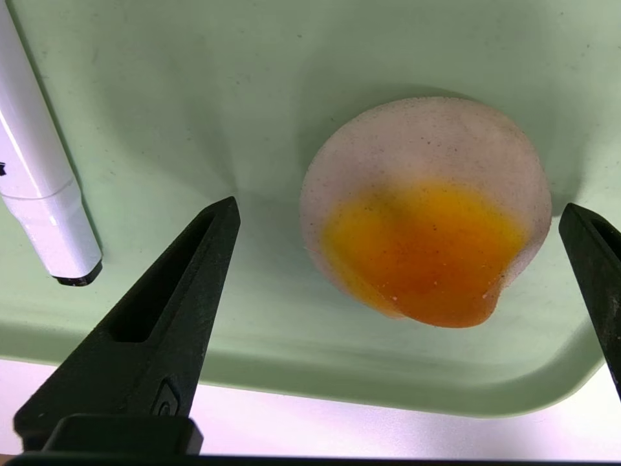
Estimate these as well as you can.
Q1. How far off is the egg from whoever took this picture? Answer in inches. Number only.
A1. 4

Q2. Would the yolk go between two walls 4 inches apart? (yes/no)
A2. yes

